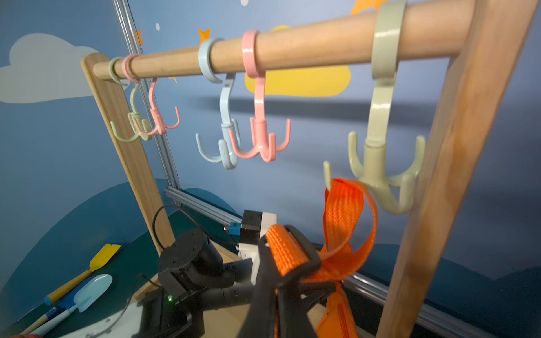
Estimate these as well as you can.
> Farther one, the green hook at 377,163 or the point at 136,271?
The more distant is the point at 136,271.
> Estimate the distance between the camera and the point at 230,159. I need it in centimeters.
Estimated at 21.7 cm.
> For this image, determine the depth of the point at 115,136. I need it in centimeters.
It's about 39.2 cm away.
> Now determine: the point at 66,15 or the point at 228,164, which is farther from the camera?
The point at 66,15 is further.
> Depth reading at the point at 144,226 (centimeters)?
It's about 81.5 cm away.
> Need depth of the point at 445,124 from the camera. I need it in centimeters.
About 11.0 cm from the camera.
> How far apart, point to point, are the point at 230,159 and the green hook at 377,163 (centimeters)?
Straight line: 14.7 cm.
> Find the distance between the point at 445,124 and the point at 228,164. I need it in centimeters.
Somewhere around 18.5 cm.
